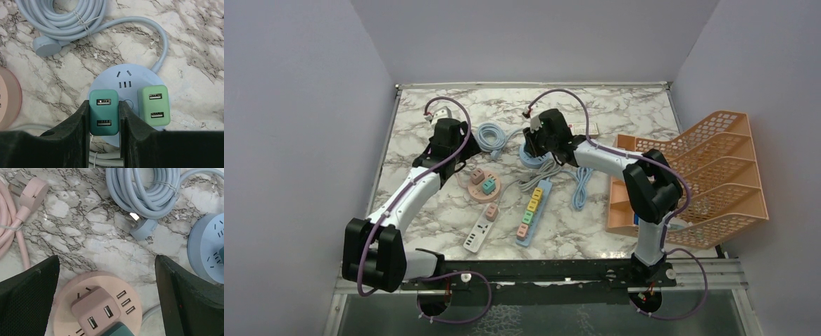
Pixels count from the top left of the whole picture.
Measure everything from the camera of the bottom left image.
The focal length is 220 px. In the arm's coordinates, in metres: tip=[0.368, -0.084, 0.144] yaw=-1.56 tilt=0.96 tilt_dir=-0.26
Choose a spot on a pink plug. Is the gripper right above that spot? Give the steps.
Pink plug: pixel (96, 309)
Where the gripper would land: (74, 250)
Offset right in the picture ≈ 0.008 m
Offset up in the picture ≈ -0.053 m
Picture right, in the arm's axes = (cos(yaw), sin(yaw)) = (cos(-1.56), sin(-1.56)) = (0.011, -1.000)
Picture up, in the arm's axes = (-sin(yaw), cos(yaw)) = (1.000, 0.011)
Move = offset right × picture right + offset up × picture up = 0.008 × (0.011, -1.000) + (-0.053) × (1.000, 0.011) = (-0.053, -0.009) m
Target = tip + move = (0.368, -0.084) + (-0.053, -0.009) = (0.315, -0.093) m
Length of the move = √((-0.053)² + (-0.009)²) = 0.054 m
Lined up (within 0.02 m)? 0.054 ≥ 0.02, so no
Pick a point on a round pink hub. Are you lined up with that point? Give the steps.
Round pink hub: pixel (69, 302)
Where the gripper would land: (74, 250)
Offset right in the picture ≈ -0.011 m
Offset up in the picture ≈ -0.056 m
Picture right, in the arm's axes = (cos(yaw), sin(yaw)) = (cos(-1.56), sin(-1.56)) = (0.011, -1.000)
Picture up, in the arm's axes = (-sin(yaw), cos(yaw)) = (1.000, 0.011)
Move = offset right × picture right + offset up × picture up = -0.011 × (0.011, -1.000) + (-0.056) × (1.000, 0.011) = (-0.056, 0.010) m
Target = tip + move = (0.368, -0.084) + (-0.056, 0.010) = (0.312, -0.074) m
Length of the move = √((-0.056)² + 0.010²) = 0.057 m
Lined up (within 0.02 m)? 0.057 ≥ 0.02, so no
